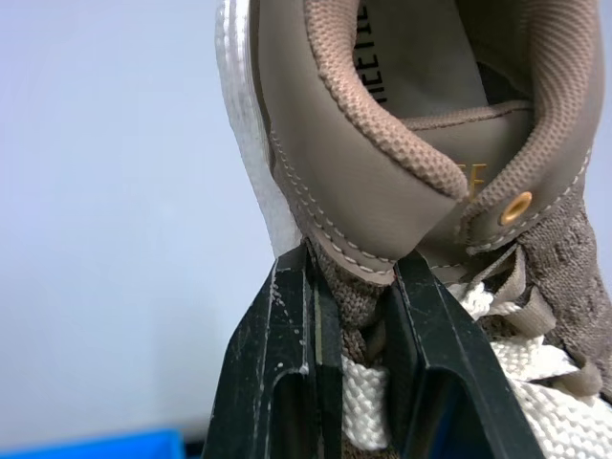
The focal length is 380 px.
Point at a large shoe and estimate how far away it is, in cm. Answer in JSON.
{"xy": [335, 117], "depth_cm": 6.1}
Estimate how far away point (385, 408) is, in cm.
6.9
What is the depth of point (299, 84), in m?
0.064
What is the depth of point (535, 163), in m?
0.066
